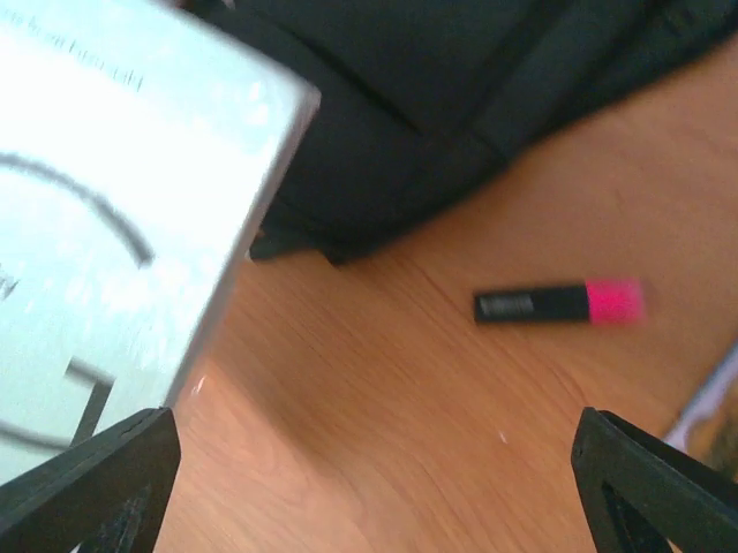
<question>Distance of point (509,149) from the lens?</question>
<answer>about 31.6 centimeters</answer>
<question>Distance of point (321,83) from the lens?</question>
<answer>about 35.1 centimeters</answer>
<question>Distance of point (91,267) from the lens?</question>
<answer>about 14.8 centimeters</answer>
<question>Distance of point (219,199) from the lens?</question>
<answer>about 13.9 centimeters</answer>
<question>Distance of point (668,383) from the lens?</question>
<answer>about 27.7 centimeters</answer>
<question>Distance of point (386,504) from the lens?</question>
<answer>about 28.9 centimeters</answer>
